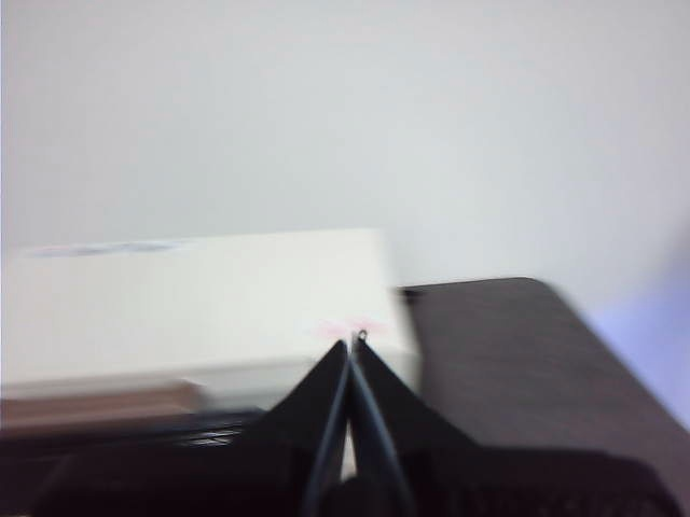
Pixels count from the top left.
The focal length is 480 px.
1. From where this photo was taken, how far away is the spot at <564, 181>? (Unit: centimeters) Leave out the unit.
74.5
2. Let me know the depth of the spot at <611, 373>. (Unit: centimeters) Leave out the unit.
61.2
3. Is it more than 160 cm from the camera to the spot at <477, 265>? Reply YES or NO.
NO.
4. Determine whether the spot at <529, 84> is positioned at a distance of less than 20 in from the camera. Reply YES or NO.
NO.
